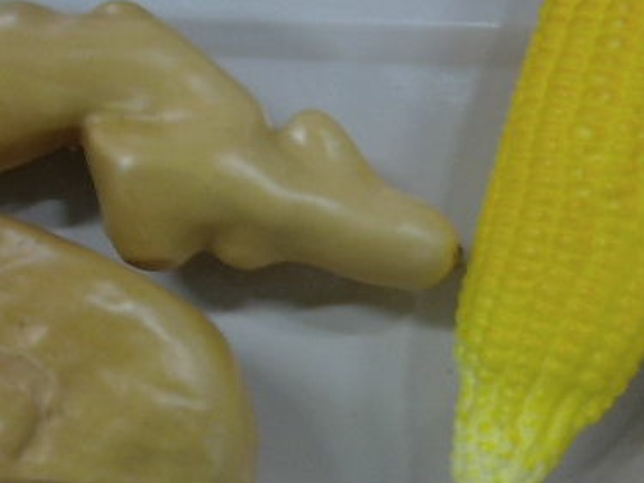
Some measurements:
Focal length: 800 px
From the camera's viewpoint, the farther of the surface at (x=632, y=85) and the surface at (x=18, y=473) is the surface at (x=632, y=85).
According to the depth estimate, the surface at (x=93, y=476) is 130mm from the camera.
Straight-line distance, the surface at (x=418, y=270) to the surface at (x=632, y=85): 57mm.
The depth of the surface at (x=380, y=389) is 194mm.
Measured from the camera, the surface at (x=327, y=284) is 197mm away.
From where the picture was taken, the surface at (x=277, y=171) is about 172mm away.
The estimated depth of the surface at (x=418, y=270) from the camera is 179mm.
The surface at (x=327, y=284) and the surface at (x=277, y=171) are 38mm apart.
